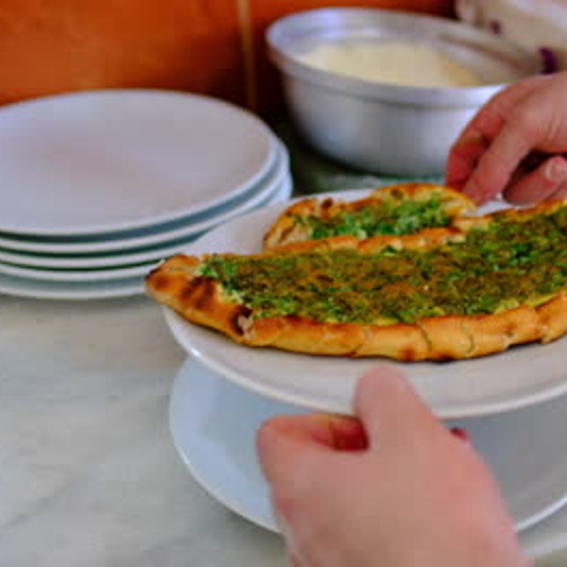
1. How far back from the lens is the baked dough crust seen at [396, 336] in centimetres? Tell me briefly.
Looks like 60.2 centimetres.
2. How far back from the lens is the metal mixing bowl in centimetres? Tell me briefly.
Looks like 89.5 centimetres.
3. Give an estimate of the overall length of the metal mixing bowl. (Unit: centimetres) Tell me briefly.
Estimated 21.7 centimetres.
